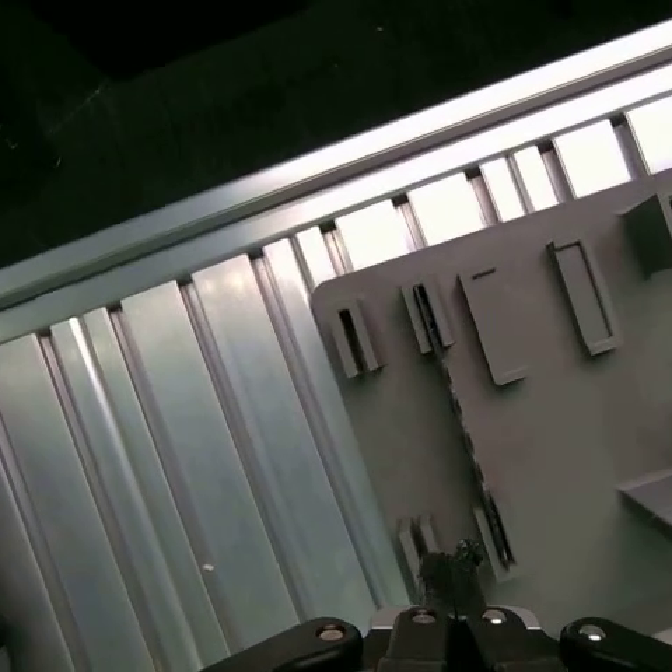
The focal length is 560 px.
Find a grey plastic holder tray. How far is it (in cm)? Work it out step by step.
Location: (594, 325)
Edge pixels: (519, 220), (656, 631)
Apparent size = sqrt((656 - 519)^2 + (631 - 220)^2) = 433 px
Physical size ≈ 21.6 cm
Depth = focal length * physical size / apparent size = 560 * 21.6 / 433 = 27.9 cm
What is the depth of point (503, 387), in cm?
27.4
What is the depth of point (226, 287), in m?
0.28
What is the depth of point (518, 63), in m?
1.10
